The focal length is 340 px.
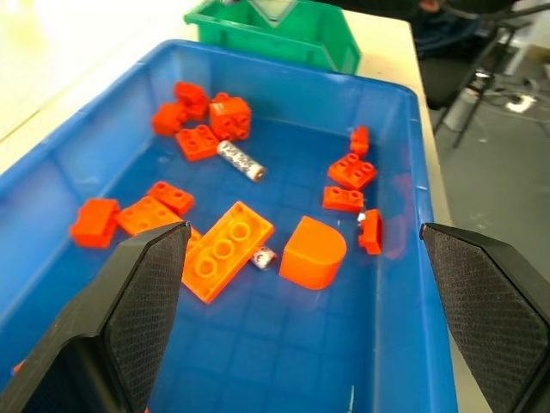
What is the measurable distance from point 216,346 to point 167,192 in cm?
11.6

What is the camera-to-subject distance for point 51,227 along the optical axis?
0.683ft

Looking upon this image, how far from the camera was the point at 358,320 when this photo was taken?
0.21 meters

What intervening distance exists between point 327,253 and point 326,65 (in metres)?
0.19

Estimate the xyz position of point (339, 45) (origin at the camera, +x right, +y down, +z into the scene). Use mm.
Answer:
(79, -195, 404)

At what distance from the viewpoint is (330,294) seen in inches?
8.48

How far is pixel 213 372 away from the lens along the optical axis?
0.18 meters

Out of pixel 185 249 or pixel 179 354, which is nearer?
pixel 185 249

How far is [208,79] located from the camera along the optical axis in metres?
0.33

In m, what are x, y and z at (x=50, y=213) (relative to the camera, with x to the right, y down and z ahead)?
(-0.136, 0.004, 0.205)

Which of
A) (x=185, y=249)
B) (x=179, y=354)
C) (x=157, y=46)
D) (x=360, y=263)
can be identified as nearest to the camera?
(x=185, y=249)

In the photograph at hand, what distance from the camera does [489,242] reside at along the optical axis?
0.254ft

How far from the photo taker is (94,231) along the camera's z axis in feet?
0.70

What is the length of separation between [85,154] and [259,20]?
11.11 inches

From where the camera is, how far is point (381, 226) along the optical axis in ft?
0.81

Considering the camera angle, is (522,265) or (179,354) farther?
(179,354)

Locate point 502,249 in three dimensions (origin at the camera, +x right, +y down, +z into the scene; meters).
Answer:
(0.050, 0.009, 0.074)

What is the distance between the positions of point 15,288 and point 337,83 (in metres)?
0.28

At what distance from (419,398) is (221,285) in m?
0.12

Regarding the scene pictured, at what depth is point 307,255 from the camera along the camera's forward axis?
7.82 inches

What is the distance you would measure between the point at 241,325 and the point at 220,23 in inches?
10.57

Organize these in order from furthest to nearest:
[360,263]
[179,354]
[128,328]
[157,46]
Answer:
1. [157,46]
2. [360,263]
3. [179,354]
4. [128,328]

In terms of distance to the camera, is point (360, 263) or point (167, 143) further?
point (167, 143)
